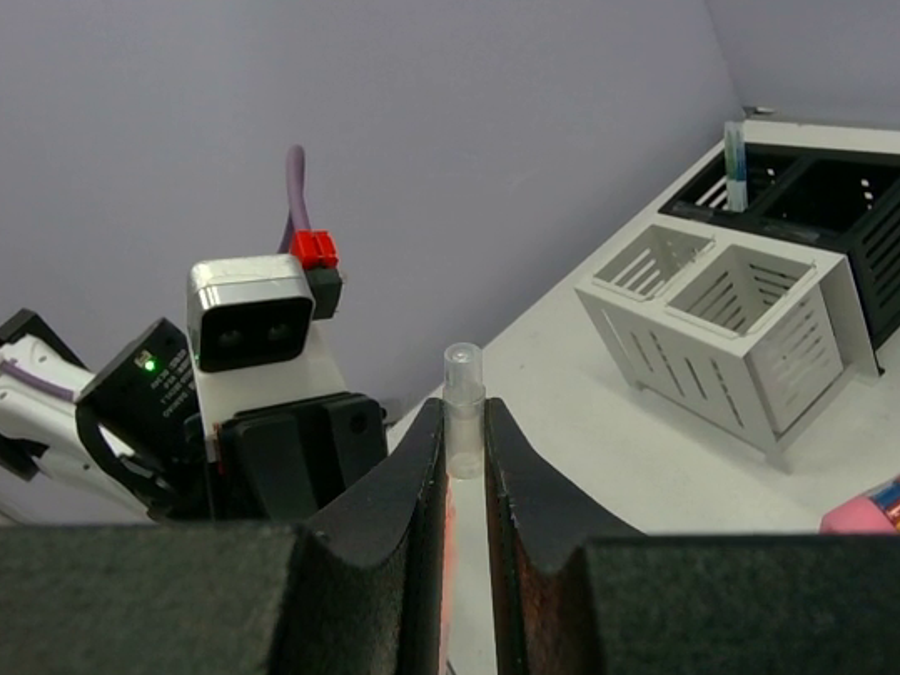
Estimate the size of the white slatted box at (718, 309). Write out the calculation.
True size ≈ 20.3 cm
Opposite edges: (615, 252), (840, 377)
Size in pixels = √((840 - 615)² + (377 - 252)²) = 257 px
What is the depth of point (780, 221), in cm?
49.4
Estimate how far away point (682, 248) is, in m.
0.565
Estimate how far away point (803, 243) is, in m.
0.470
